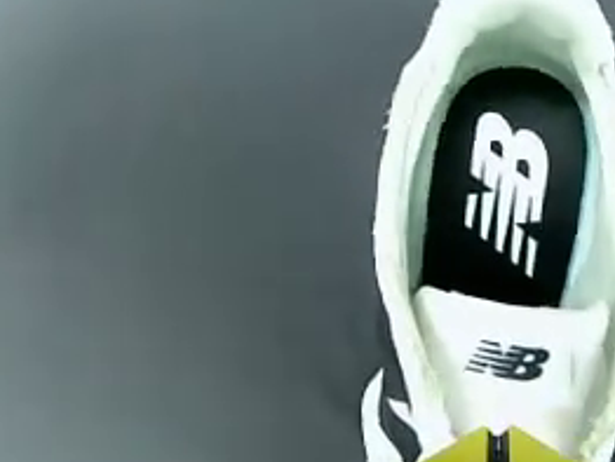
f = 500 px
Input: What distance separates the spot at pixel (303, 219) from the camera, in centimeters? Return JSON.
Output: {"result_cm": 24.5}
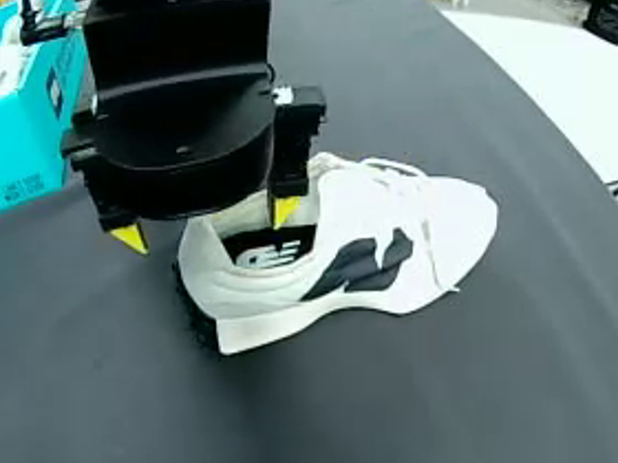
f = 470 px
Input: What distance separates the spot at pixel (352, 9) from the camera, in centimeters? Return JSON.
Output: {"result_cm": 80.2}
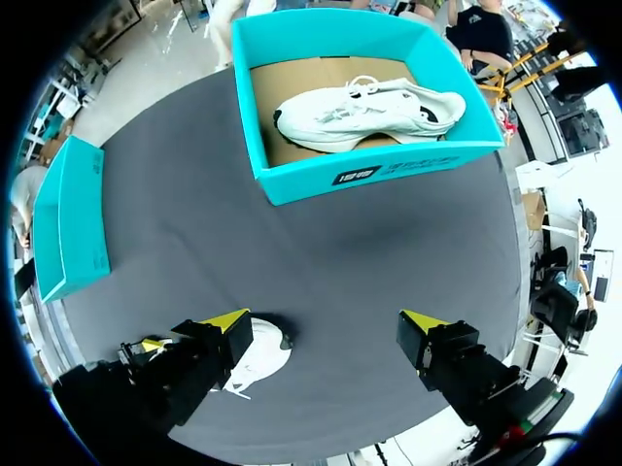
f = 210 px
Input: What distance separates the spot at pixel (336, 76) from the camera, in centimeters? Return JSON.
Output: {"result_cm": 30.0}
